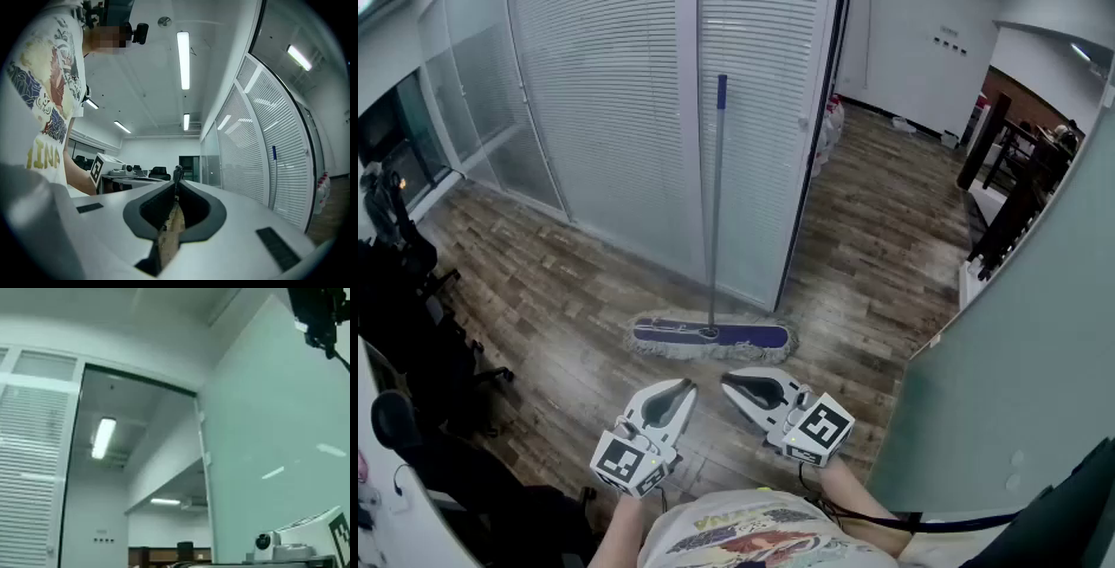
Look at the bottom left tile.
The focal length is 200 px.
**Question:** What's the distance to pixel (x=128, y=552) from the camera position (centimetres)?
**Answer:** 409.8 cm

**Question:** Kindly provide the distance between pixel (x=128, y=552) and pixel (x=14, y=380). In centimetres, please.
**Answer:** 447.1 cm

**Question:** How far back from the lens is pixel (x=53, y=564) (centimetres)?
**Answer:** 64.2 cm

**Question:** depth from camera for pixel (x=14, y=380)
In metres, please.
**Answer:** 1.046 m

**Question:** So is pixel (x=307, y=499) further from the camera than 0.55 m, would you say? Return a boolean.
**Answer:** true

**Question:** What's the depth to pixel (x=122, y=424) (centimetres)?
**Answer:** 398.1 cm

